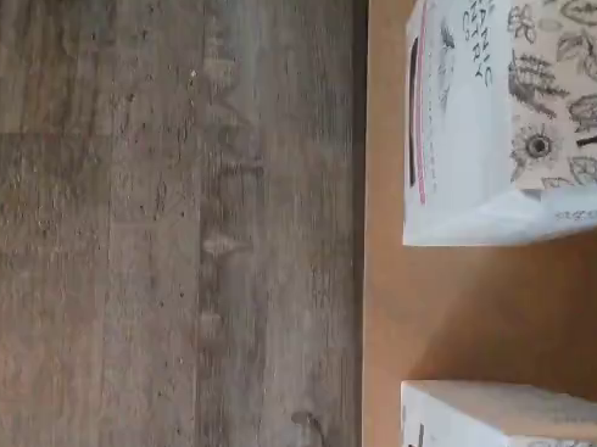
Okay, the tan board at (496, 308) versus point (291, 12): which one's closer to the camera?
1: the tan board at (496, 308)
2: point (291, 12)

1

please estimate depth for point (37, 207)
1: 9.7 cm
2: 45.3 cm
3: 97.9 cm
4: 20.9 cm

2

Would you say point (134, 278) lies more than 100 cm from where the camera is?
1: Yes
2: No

2

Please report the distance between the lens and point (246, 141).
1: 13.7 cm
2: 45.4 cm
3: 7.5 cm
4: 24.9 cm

2

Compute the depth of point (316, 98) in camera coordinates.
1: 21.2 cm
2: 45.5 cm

2

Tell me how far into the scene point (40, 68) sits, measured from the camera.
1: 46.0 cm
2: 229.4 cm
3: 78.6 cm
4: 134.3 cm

1

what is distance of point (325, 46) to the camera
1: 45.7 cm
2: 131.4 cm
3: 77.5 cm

1

